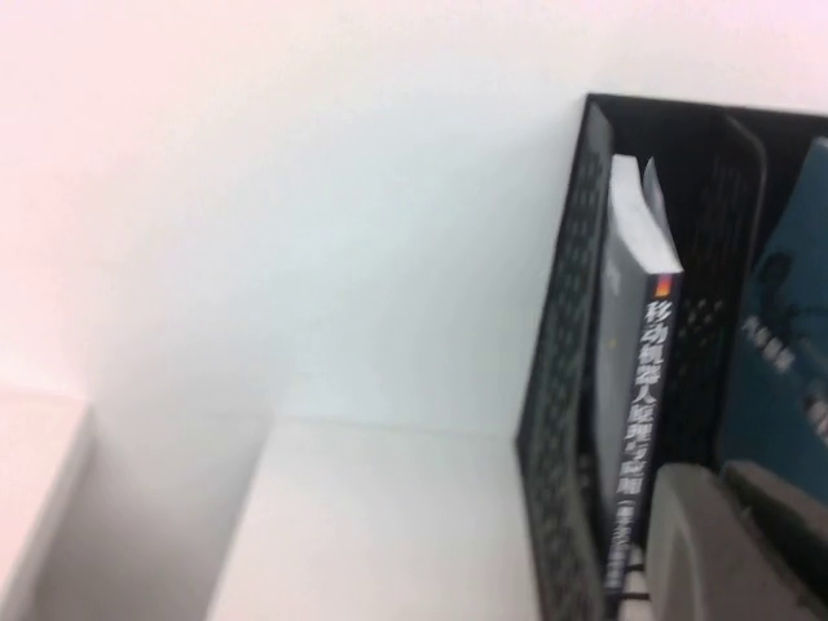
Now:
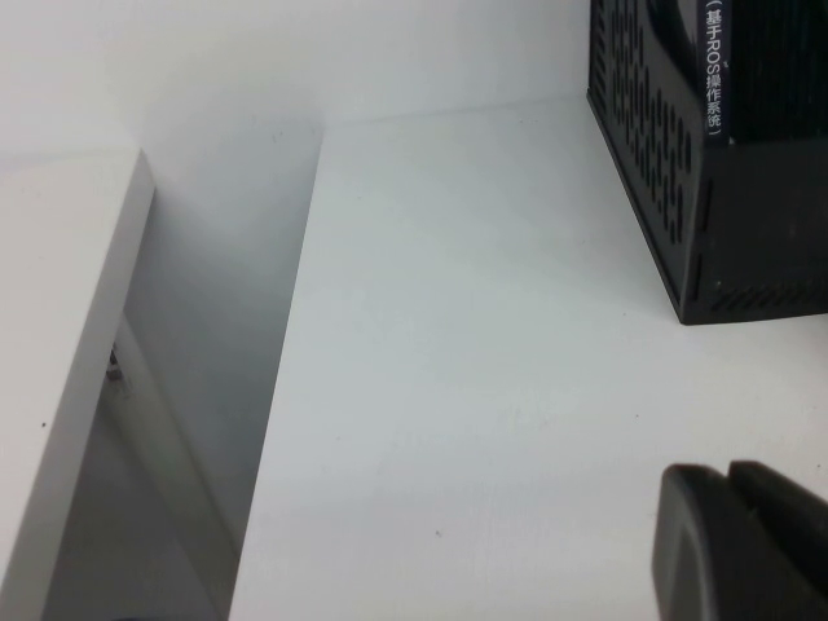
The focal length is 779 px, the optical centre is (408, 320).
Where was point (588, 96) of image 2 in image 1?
[513, 442]
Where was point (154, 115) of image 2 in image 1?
[113, 380]
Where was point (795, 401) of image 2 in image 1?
out of view
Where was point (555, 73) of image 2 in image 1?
[489, 418]
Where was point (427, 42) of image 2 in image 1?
[382, 372]
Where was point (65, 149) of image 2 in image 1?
[17, 391]
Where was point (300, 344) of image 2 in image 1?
out of view
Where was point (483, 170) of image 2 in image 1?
[410, 506]
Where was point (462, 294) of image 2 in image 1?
out of view
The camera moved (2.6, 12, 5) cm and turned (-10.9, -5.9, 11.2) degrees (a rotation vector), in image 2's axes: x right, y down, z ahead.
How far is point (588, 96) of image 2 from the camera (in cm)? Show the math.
Match in image 1: (513, 442)
Lens distortion: small
Corrected for the turn = (513, 442) rotated by (10.9, 5.9, -11.2) degrees = (602, 264)
Disparity in y = 264 - 96 = 168 px
Pixels from centre = 264 - 320 = -56 px
Depth = (focal length * move down - pixels from centre * move ahead) / disparity = (779 * 12 - (-56) * 5) / 168 = (9348 - (-280)) / 168 = 9628 / 168 = 57.3 cm
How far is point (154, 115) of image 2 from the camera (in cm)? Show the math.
Match in image 1: (113, 380)
Lens distortion: small
Corrected for the turn = (113, 380) rotated by (10.9, 5.9, -11.2) degrees = (204, 279)
Disparity in y = 279 - 115 = 164 px
Pixels from centre = 279 - 320 = -41 px
Depth = (focal length * move down - pixels from centre * move ahead) / disparity = (779 * 12 - (-41) * 5) / 164 = (9348 - (-205)) / 164 = 9553 / 164 = 58.2 cm
